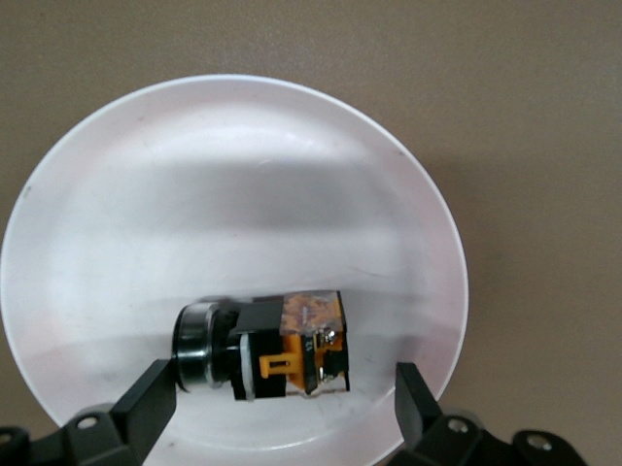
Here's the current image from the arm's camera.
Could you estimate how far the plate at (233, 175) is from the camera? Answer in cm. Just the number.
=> 16
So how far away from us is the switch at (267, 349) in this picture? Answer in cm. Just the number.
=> 14
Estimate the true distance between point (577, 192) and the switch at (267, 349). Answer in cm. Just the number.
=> 15
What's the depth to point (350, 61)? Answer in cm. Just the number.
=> 15
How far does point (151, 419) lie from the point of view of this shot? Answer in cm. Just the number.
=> 13
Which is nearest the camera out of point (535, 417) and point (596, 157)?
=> point (596, 157)
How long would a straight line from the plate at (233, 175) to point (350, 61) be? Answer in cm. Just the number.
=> 7
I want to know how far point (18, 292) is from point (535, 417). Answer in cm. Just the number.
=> 25
